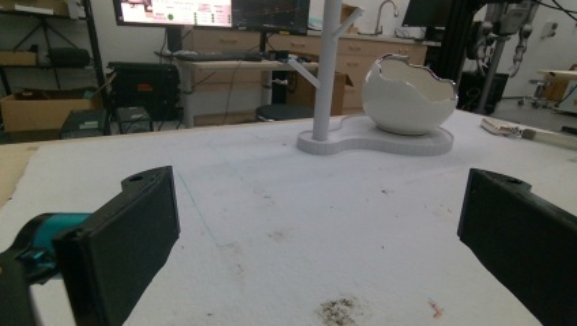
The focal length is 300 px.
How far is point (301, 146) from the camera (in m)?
0.383
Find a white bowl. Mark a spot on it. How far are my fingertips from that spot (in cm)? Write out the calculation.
Where the fingertips would meet: pixel (313, 182), depth ~ 11.4 cm
White bowl: pixel (410, 98), depth ~ 38.6 cm
Ahead = object depth - fingertip depth = 38.6 - 11.4 = 27.2 cm
Right of the fingertips ~ 15.0 cm
Down from the fingertips ~ -9.2 cm
Distance = sqrt(ahead**2 + right**2 + down**2) = sqrt(27.2**2 + 15.0**2 + (-9.2)**2) = 32.4 cm
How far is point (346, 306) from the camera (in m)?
0.163
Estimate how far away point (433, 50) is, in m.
3.272
